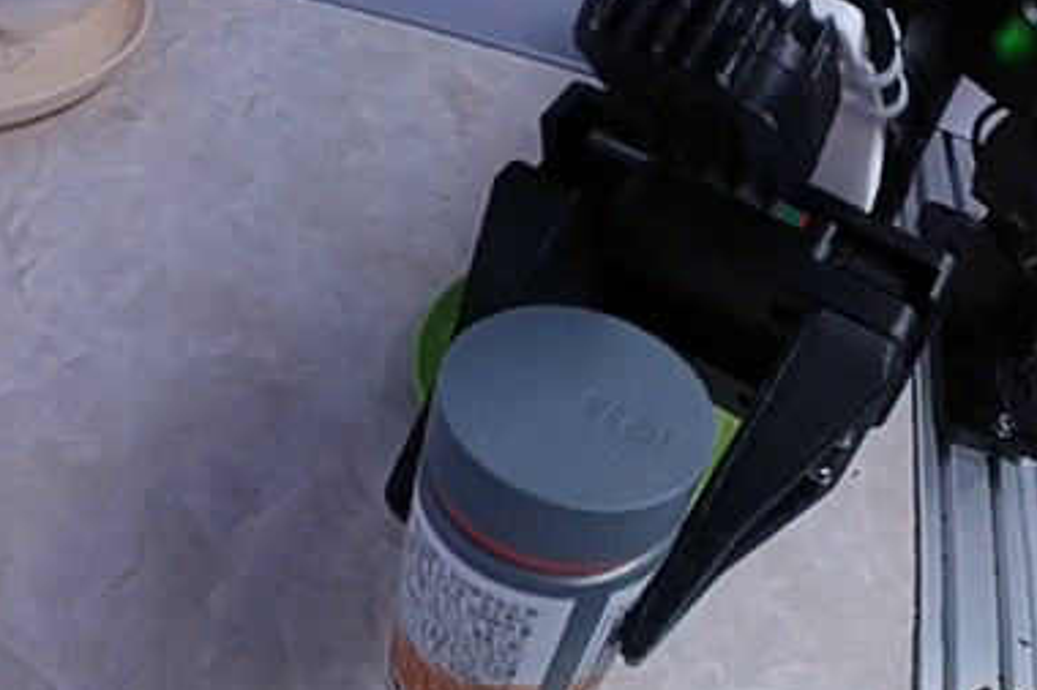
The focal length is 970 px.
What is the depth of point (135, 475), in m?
0.361
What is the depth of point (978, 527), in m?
0.422
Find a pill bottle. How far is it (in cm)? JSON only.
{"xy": [571, 426], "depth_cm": 16.1}
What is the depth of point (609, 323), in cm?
17.9
